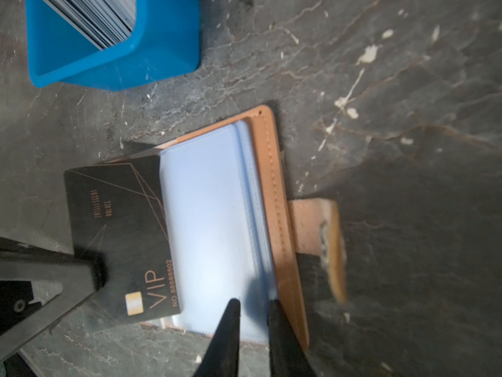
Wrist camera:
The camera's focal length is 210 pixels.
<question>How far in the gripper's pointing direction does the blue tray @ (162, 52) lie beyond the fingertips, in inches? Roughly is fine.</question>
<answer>2 inches</answer>
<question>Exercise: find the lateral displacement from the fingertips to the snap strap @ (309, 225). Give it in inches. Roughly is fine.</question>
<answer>Right 1 inch</answer>
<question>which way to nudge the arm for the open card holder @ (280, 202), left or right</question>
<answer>Right</answer>
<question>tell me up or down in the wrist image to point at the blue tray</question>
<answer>Up</answer>
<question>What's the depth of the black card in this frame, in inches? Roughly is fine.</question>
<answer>5 inches</answer>
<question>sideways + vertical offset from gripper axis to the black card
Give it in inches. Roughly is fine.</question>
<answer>Left 3 inches, up 0 inches</answer>
